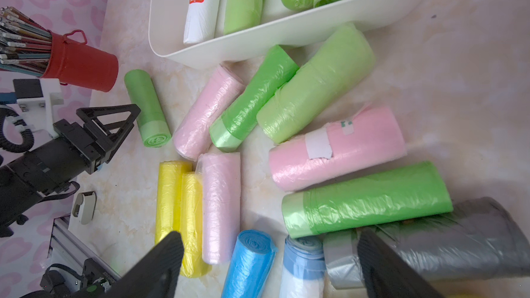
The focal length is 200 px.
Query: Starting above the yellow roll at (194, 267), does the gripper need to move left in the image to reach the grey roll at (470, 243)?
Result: no
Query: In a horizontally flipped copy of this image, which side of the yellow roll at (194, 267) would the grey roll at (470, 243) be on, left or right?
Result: left
